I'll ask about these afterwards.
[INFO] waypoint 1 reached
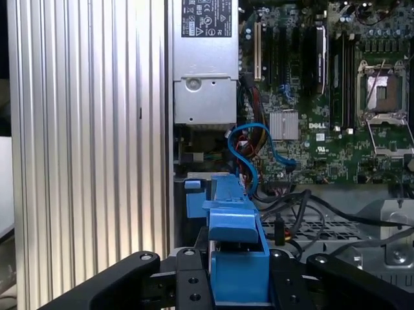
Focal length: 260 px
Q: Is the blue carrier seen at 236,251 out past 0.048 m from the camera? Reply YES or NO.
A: YES.
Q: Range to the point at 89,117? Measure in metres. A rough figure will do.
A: 0.42 m.
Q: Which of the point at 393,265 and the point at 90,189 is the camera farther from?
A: The point at 90,189.
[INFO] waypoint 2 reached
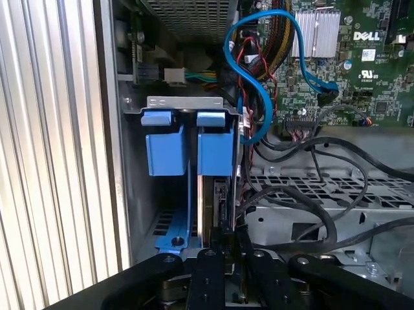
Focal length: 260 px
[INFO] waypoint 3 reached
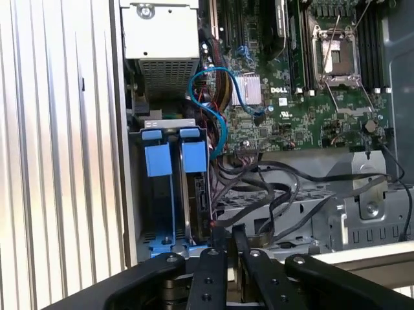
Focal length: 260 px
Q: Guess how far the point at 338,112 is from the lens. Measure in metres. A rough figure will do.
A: 0.37 m.
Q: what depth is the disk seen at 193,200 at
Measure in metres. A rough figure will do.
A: 0.23 m.
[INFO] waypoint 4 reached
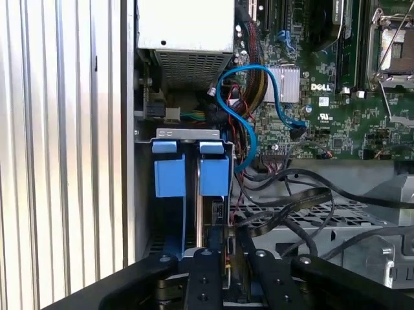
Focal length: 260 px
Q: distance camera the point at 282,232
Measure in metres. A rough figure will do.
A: 0.25 m.
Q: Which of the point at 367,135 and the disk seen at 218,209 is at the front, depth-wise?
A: The disk seen at 218,209.
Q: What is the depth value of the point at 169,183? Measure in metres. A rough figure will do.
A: 0.18 m.
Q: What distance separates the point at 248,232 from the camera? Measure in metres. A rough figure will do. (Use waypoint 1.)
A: 0.11 m.
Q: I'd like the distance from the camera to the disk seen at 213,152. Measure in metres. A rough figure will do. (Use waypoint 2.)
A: 0.15 m.
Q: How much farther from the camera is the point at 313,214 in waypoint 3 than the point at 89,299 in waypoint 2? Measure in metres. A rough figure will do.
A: 0.21 m.
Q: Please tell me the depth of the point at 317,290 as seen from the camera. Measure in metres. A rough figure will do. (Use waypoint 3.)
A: 0.09 m.
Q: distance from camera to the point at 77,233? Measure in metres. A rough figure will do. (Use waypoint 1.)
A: 0.43 m.
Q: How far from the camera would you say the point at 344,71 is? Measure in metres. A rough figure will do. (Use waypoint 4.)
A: 0.31 m.
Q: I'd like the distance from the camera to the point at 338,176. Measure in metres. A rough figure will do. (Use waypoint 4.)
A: 0.35 m.
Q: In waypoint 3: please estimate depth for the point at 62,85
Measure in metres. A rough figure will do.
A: 0.36 m.
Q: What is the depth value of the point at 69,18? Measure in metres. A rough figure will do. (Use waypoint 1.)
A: 0.42 m.
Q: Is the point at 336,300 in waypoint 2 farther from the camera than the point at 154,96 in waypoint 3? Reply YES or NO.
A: NO.
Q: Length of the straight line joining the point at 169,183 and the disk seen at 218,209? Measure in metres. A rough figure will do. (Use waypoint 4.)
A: 0.04 m.
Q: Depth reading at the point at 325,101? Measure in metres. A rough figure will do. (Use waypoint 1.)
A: 0.40 m.
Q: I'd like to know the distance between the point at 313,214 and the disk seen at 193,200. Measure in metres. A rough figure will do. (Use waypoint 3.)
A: 0.15 m.
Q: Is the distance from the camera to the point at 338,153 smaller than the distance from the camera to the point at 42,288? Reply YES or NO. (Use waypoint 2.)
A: YES.
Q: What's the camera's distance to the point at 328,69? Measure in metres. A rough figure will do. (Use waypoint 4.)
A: 0.32 m.
